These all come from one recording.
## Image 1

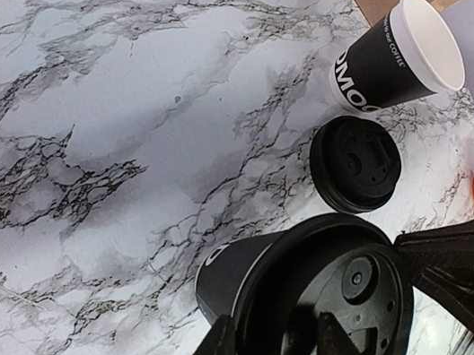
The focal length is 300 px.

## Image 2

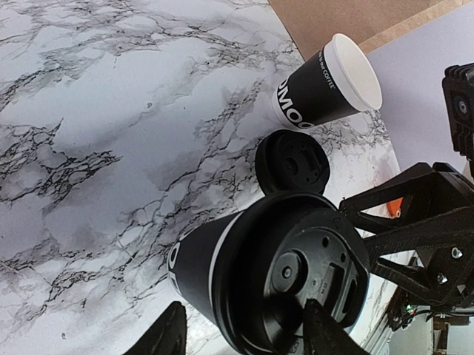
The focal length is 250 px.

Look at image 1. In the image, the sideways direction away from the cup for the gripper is left.
